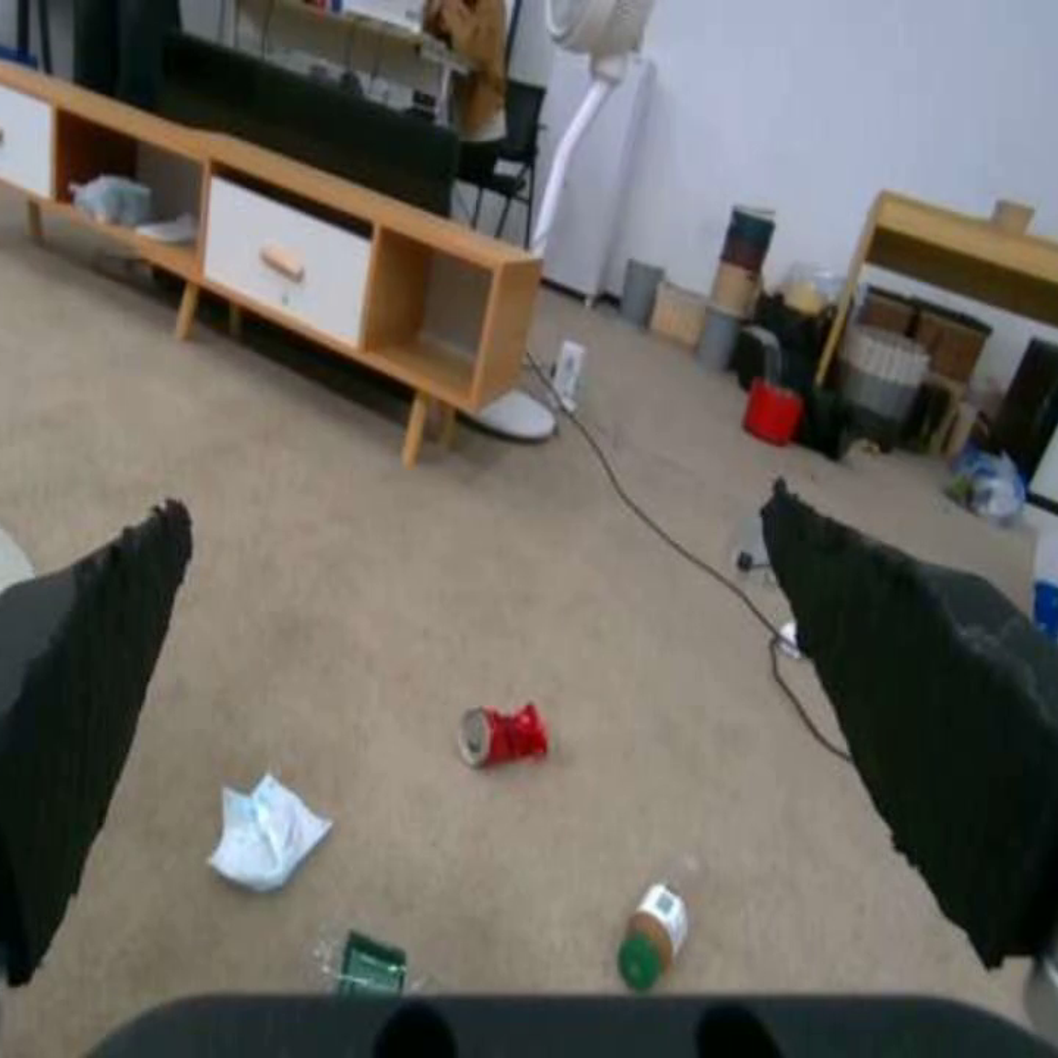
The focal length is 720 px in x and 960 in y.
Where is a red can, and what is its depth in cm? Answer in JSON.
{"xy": [501, 733], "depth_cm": 93.2}
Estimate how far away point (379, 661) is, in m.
1.05
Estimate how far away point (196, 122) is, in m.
2.06
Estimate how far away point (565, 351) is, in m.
2.32
